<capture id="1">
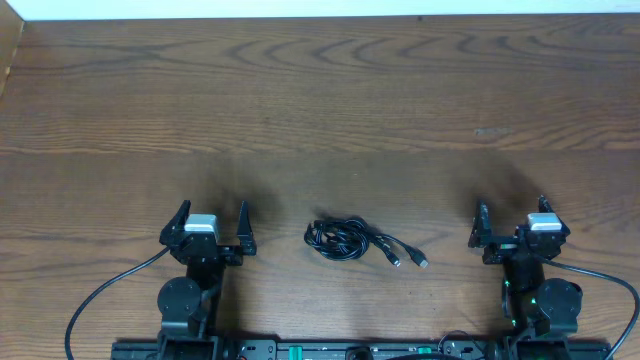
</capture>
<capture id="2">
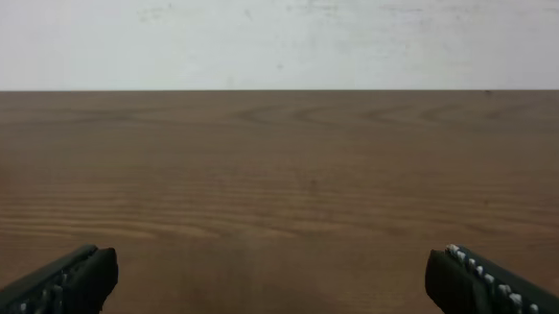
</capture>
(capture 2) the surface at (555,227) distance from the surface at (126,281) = 41 cm
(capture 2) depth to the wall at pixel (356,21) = 56 cm
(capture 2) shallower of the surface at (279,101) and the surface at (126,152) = the surface at (126,152)
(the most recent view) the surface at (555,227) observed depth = 34 cm
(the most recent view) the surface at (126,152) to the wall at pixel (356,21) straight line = 41 cm
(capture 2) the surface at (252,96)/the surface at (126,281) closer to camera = the surface at (126,281)
